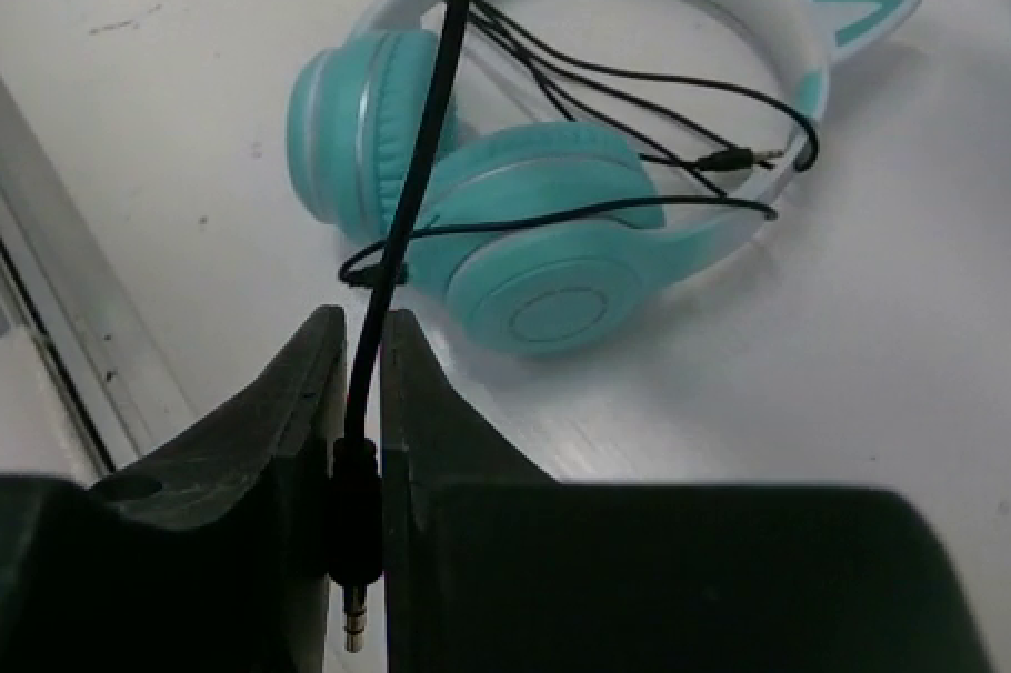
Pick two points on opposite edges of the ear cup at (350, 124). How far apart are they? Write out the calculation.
Actual size ≈ 7.0 cm
Edge pixels: (327, 220), (373, 32)
Size in the image = sqrt((373 - 327)^2 + (220 - 32)^2) = 194 px
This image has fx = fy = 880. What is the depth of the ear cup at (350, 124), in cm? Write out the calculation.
Distance = focal length * actual size / size in the image = 880 * 7.0 / 194 = 31.8 cm
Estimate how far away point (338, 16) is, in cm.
42.3
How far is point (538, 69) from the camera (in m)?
0.38
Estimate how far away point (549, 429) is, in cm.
30.8
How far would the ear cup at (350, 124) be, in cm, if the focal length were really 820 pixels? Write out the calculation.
Distance = focal length * actual size / size in the image = 820 * 7.0 / 194 = 29.6 cm
